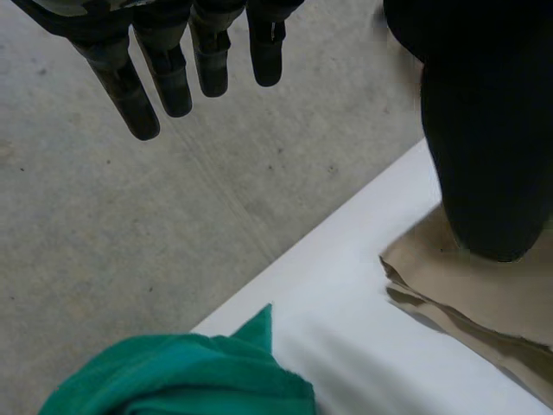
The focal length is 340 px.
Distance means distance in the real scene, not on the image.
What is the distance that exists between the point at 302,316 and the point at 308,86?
0.495 meters

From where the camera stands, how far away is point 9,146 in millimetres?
520

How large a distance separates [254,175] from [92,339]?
0.395m

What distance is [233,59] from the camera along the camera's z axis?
0.651 meters

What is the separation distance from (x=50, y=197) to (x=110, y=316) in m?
0.216

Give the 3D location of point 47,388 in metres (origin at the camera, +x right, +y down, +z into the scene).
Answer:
(-0.361, 0.279, 0.527)

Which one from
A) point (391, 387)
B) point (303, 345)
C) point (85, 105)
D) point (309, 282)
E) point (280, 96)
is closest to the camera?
point (391, 387)

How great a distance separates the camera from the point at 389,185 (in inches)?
25.00

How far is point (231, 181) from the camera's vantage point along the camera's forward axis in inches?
25.21

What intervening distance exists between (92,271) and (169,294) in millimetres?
132

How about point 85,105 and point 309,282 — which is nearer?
point 309,282

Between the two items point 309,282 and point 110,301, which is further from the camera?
point 110,301

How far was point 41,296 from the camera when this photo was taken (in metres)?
0.528

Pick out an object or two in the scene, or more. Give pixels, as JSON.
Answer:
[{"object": "green cloth", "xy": [189, 380]}, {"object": "beige cloth", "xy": [483, 302]}]

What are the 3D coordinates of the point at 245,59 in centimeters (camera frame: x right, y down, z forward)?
(-6.1, -29.5, 65.8)

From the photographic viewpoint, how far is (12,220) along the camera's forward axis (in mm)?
519

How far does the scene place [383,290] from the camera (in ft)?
1.112

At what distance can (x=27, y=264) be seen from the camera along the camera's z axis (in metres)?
0.524
